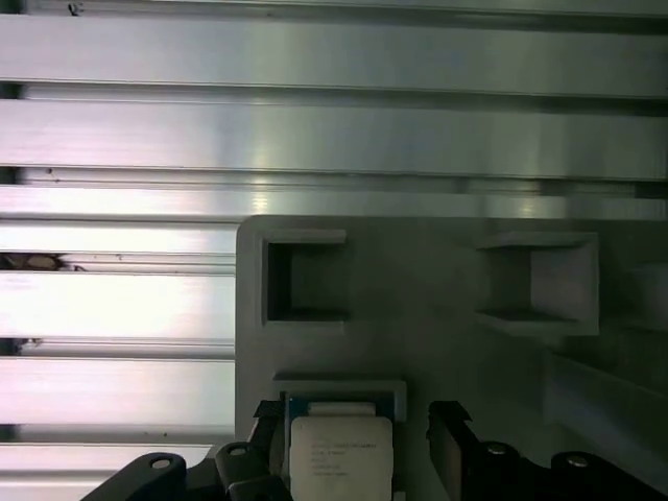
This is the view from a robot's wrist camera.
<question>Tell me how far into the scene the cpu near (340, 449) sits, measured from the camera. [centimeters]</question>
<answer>17.2 cm</answer>
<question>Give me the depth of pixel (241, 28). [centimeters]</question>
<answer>19.2 cm</answer>
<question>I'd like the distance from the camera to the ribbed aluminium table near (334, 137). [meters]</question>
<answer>0.193 m</answer>
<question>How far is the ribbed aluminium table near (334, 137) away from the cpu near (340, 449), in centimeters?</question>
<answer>13.8 cm</answer>
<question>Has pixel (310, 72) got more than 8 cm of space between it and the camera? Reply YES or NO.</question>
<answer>YES</answer>
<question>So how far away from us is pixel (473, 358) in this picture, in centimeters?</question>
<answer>18.9 cm</answer>
